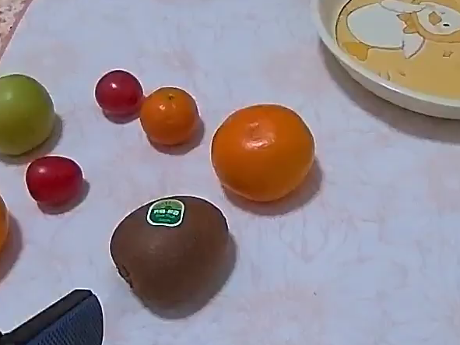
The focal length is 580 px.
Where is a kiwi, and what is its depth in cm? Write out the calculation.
Position in the image: (173, 246)
Endpoints: (116, 267), (230, 236)
Apparent size = sqrt((230 - 116)**2 + (267 - 236)**2) = 118 px
Actual size ~ 6.1 cm
Distance from the camera = focal length * actual size / apparent size = 580 * 6.1 / 118 = 30.0 cm
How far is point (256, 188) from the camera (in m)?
0.324
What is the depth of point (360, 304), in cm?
29.8
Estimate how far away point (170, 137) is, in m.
0.357
